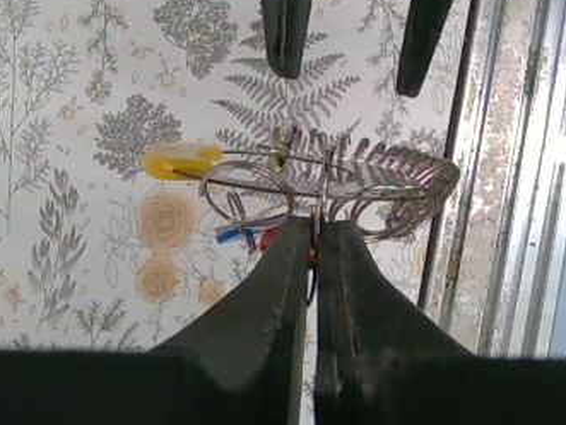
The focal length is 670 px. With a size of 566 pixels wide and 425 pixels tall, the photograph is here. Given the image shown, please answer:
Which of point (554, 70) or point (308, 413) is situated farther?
point (554, 70)

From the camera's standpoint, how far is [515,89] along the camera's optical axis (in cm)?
44.5

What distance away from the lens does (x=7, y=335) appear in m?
0.48

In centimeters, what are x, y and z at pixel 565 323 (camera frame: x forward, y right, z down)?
(45.5, 19.5, 7.7)

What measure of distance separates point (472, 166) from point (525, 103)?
2.27 inches

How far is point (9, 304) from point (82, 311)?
0.05 m

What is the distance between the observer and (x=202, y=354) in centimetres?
7.6

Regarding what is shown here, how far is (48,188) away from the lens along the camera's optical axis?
469mm

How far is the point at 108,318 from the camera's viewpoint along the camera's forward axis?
473 millimetres

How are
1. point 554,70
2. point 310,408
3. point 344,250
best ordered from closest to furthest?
point 310,408, point 344,250, point 554,70

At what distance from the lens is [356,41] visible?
449 mm

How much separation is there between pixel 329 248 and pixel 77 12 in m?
0.40

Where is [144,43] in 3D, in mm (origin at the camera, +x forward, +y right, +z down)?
(458, -96, -117)

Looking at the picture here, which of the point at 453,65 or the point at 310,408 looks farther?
the point at 453,65

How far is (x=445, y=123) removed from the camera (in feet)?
1.48

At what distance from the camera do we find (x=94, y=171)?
467 mm

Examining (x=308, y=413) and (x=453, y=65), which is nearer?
(x=308, y=413)

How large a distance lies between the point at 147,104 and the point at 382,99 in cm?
16.2

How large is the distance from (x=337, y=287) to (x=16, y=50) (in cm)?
43.0

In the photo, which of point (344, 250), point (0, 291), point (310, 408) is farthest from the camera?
point (0, 291)

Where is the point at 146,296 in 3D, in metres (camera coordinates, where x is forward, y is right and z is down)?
(0.471, -0.093, 0.056)

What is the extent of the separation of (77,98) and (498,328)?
0.33 metres

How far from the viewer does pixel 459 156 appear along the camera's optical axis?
1.479 ft
